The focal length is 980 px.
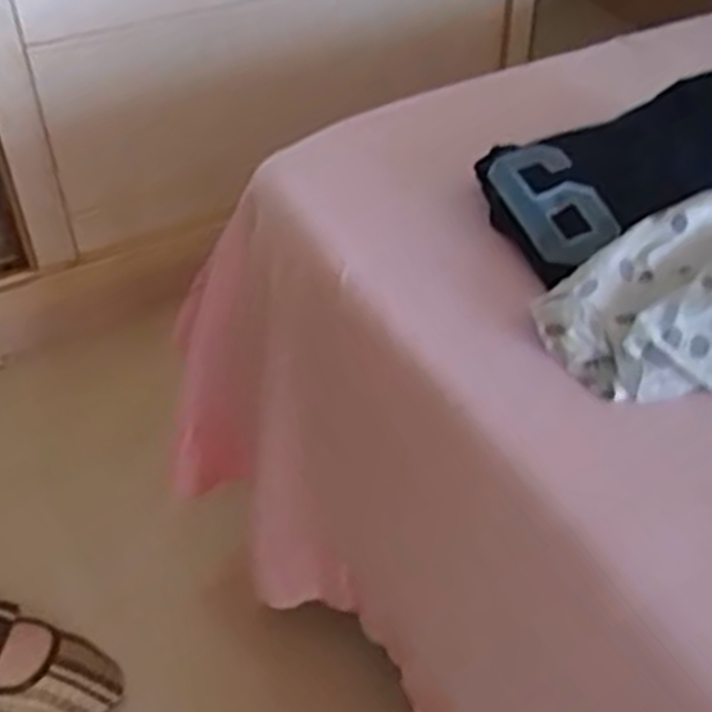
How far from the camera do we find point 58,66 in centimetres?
119.2

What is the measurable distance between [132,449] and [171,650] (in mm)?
263

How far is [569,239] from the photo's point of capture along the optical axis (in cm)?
68.5

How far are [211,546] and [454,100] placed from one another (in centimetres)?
63.4

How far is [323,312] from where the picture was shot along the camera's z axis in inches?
28.90

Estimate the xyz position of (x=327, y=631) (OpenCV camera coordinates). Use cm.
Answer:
(-3.2, 33.1, 116.5)

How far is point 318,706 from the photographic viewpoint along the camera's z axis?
1106mm

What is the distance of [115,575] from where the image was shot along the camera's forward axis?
1278mm

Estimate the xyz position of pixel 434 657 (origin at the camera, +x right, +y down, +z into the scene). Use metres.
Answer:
(0.065, 0.249, 0.791)

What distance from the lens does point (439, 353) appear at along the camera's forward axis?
2.172 ft

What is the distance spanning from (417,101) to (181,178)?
0.418 meters

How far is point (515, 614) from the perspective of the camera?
2.246 feet

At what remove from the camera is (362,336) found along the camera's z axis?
0.705m

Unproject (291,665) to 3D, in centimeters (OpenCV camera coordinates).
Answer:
(-7.5, 36.9, 116.2)

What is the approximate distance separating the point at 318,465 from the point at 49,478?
611 mm

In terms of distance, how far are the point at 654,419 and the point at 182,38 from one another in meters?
0.862

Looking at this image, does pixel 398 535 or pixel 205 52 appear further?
pixel 205 52

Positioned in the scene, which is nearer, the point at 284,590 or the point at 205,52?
the point at 284,590

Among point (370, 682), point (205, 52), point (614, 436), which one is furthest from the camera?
point (205, 52)

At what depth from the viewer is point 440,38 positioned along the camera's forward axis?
4.417 feet

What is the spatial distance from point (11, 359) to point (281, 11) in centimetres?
55.8

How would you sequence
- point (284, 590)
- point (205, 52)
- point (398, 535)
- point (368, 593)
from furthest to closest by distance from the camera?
point (205, 52) → point (284, 590) → point (368, 593) → point (398, 535)
